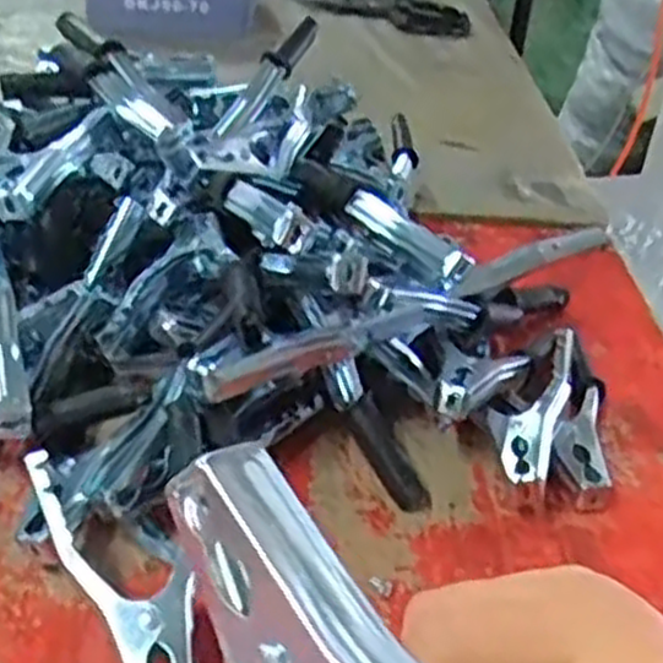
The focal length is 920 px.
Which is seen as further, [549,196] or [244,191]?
[549,196]

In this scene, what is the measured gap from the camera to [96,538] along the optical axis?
44.8cm

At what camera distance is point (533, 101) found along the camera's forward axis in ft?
3.263

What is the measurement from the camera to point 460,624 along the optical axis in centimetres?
20.3

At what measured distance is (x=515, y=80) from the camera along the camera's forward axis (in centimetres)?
104.6

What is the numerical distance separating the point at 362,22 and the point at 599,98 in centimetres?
174.8

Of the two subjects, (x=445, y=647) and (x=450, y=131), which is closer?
(x=445, y=647)

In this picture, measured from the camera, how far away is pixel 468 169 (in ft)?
2.824

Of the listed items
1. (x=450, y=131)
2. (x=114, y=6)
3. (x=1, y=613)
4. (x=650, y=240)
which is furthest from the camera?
(x=650, y=240)

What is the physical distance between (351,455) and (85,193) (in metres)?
0.234

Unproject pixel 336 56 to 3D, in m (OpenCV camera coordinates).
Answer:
(0.006, -0.330, 1.101)

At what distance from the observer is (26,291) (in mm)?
541

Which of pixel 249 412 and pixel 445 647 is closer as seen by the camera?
pixel 445 647

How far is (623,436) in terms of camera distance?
0.560 metres

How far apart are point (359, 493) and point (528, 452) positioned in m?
0.093

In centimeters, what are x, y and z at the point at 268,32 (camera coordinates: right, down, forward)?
(-7.8, -37.4, 114.8)

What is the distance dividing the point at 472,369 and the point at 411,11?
0.873m

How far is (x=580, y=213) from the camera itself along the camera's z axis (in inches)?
31.33

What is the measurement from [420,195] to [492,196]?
0.246 feet

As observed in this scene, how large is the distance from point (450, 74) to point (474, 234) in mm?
329

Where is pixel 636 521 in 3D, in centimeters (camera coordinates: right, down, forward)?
(16.6, 10.4, 49.8)

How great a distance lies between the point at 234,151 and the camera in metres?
0.612

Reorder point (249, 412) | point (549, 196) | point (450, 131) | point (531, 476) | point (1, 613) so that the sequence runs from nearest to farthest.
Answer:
point (1, 613), point (531, 476), point (249, 412), point (549, 196), point (450, 131)
